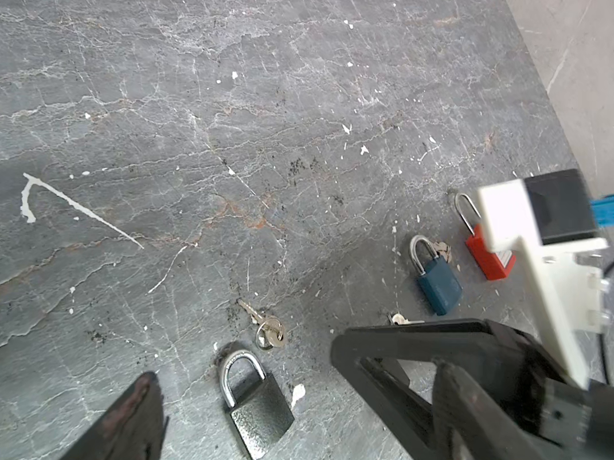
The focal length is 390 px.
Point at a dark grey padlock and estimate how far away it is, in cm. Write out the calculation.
Pixel: (262, 416)
Endpoints: (229, 413), (279, 390)
Size in the image = √((279 - 229)² + (413 - 390)²) = 55 px
Actual size ≈ 3.0 cm
Distance from the camera = focal length · actual size / size in the image = 390 · 3.0 / 55 = 21.3 cm
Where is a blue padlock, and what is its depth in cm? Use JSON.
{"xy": [438, 283], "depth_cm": 32.9}
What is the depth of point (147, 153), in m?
0.242
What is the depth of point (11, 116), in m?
0.207
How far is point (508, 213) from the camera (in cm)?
18.0
